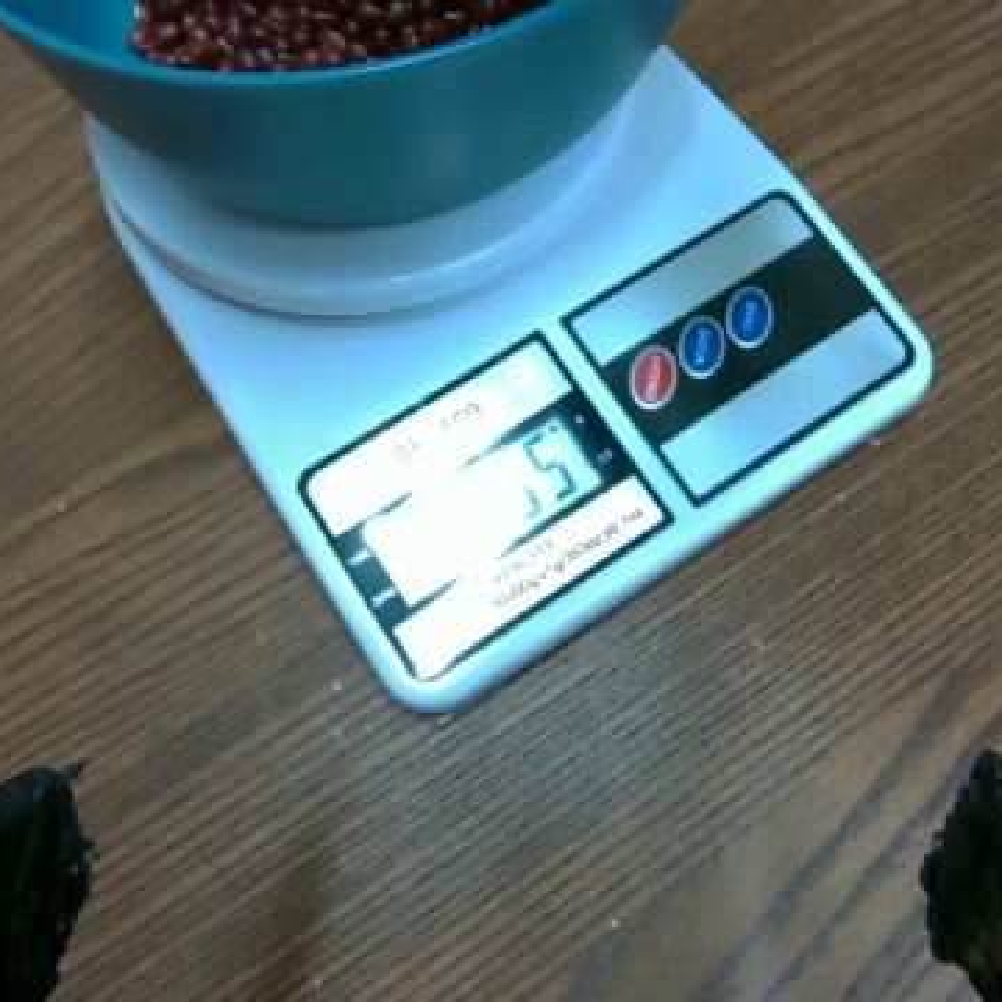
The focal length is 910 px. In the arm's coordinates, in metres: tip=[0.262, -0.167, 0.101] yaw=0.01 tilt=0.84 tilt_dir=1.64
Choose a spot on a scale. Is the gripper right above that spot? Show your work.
Scale: at (538, 377)
Spot straight below the gripper: (545, 848)
Offset right in the picture: about -0.002 m
Offset up in the picture: about 0.103 m
Picture right, in the arm's axes = (cos(yaw), sin(yaw)) = (cos(0.01), sin(0.01)) = (1.000, 0.010)
Picture up, in the arm's axes = (-sin(yaw), cos(yaw)) = (-0.010, 1.000)
Move = offset right * picture right + offset up * picture up = -0.002 * (1.000, 0.010) + 0.103 * (-0.010, 1.000) = (-0.003, 0.103) m
New position = tip + move = (0.262, -0.167) + (-0.003, 0.103) = (0.259, -0.064) m
Length of the move = sqrt((-0.003)^2 + 0.103^2) = 0.103 m
Lined up (within 0.02 m)? 0.103 >= 0.02, so no
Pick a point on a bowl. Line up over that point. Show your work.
Bowl: at (371, 143)
Spot straight below the gripper: (545, 848)
Offset right in the picture: about -0.028 m
Offset up in the picture: about 0.110 m
Picture right, in the arm's axes = (cos(yaw), sin(yaw)) = (cos(0.01), sin(0.01)) = (1.000, 0.010)
Picture up, in the arm's axes = (-sin(yaw), cos(yaw)) = (-0.010, 1.000)
Move = offset right * picture right + offset up * picture up = -0.028 * (1.000, 0.010) + 0.110 * (-0.010, 1.000) = (-0.029, 0.110) m
New position = tip + move = (0.262, -0.167) + (-0.029, 0.110) = (0.233, -0.057) m
Length of the move = sqrt((-0.029)^2 + 0.110^2) = 0.114 m
Lined up already (within 0.02 m)? 0.114 >= 0.02, so no
